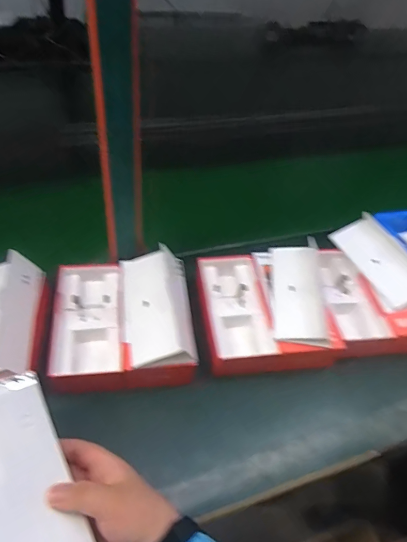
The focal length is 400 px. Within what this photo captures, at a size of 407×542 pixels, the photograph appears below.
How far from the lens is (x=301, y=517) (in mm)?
1117

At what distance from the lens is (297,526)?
3.633 ft

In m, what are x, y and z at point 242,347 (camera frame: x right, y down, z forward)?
(0.060, 0.118, 0.612)

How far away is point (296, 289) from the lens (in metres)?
0.595

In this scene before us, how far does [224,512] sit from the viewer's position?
0.462 m

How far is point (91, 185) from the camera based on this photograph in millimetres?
1072

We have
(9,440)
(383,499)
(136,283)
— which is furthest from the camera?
(383,499)

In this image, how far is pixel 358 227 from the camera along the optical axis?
26.71 inches

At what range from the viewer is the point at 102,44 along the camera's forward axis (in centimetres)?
40.8

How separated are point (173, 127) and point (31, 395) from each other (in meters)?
0.858

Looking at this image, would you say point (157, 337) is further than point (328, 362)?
No

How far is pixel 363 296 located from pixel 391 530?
2.498 ft

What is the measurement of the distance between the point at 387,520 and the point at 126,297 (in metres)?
0.964

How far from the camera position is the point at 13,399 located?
0.376m

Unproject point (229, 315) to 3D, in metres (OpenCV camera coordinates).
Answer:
(0.038, 0.066, 0.590)

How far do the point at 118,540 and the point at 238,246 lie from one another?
0.511m

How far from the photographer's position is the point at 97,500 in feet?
1.200

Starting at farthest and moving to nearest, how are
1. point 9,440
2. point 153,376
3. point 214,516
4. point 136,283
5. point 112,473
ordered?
point 136,283 → point 153,376 → point 214,516 → point 112,473 → point 9,440

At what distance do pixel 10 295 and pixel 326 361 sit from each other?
45.1 centimetres

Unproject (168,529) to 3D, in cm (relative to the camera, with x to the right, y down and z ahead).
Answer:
(-3.4, 24.6, 37.6)

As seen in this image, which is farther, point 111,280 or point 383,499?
point 383,499

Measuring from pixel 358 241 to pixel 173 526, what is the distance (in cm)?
50.7

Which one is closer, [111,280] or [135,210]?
[135,210]
